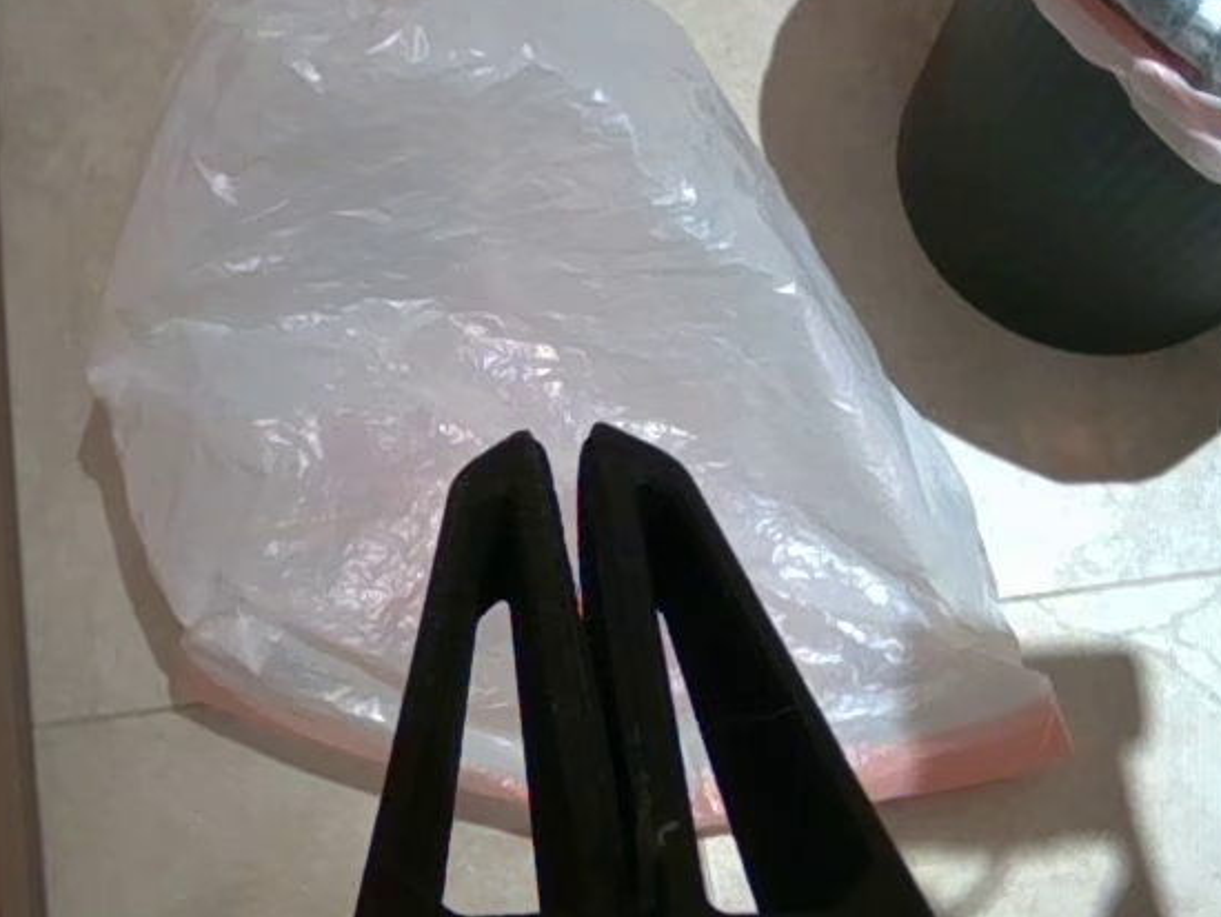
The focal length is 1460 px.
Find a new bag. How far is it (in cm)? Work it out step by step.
Position in the image: (527, 327)
Endpoints: (90, 349), (885, 373)
Span in pixels = sqrt((885 - 90)**2 + (373 - 349)**2) = 795 px
True span ~ 32.0 cm
Depth = focal length * true span / span in pixels = 1460 * 32.0 / 795 = 58.8 cm
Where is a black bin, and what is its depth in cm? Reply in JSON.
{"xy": [1082, 218], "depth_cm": 60.1}
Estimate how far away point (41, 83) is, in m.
0.751
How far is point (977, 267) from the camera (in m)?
0.691
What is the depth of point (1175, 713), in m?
0.676
